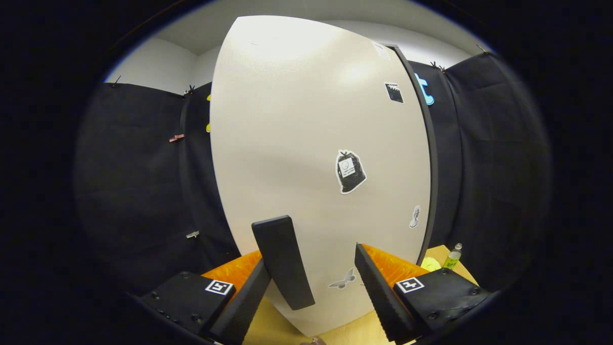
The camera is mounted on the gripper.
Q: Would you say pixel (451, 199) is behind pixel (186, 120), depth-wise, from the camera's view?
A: No.
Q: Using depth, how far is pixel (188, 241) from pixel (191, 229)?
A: Around 93 mm.
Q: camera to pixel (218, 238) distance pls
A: Around 802 mm.
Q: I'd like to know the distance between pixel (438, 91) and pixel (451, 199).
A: Around 758 mm.
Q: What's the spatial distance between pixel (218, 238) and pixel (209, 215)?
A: Around 160 mm.
